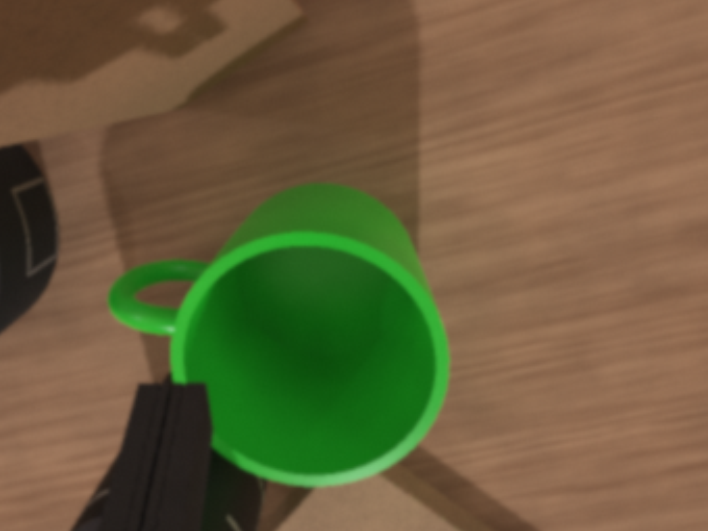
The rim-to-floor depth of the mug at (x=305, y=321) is 4 inches.
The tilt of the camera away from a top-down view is 18°.
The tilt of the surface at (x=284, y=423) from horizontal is 90°.
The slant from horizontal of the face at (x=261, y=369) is 89°.
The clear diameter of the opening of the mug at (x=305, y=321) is 3 inches.
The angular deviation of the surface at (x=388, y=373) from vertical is 1°.
